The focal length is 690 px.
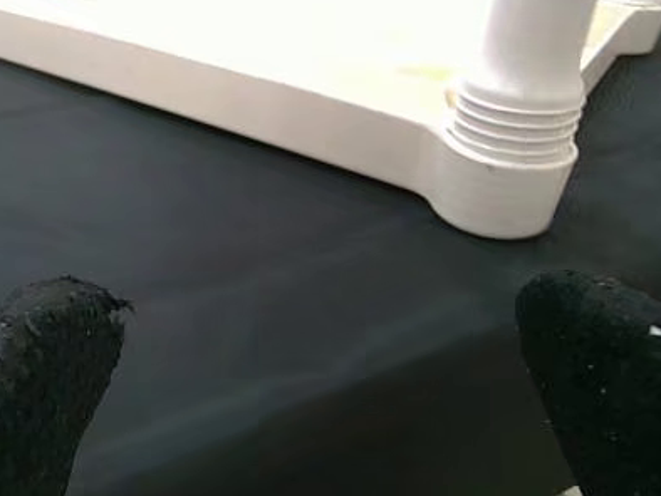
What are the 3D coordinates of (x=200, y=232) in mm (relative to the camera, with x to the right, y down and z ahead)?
(-57, -7, 297)

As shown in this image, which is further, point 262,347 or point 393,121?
point 393,121

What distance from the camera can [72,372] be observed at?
0.08 m

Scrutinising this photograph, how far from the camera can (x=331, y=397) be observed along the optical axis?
0.740 ft

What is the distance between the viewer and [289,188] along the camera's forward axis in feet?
1.09

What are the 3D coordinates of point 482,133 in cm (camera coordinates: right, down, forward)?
(6.1, -4.7, 28.7)

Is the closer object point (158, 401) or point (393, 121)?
point (158, 401)

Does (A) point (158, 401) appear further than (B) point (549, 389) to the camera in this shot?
Yes

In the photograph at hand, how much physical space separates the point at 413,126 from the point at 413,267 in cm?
6.7

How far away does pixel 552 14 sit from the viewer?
26.2 centimetres

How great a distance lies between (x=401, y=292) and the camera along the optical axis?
27.5cm

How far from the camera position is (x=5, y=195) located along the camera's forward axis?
30.8cm

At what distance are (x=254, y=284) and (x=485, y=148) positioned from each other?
110mm

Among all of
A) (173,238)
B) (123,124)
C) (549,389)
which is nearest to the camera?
(549,389)

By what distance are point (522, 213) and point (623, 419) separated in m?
0.23

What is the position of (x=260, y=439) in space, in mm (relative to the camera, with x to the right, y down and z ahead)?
(-21, 59, 209)

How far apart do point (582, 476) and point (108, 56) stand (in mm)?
369

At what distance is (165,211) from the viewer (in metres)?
0.31

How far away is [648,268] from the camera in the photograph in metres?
0.30

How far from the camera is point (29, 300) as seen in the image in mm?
81

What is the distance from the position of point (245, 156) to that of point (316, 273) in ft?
0.33

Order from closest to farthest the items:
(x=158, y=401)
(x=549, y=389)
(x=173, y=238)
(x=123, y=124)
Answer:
(x=549, y=389) < (x=158, y=401) < (x=173, y=238) < (x=123, y=124)

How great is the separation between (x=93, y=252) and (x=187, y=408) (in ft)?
0.31
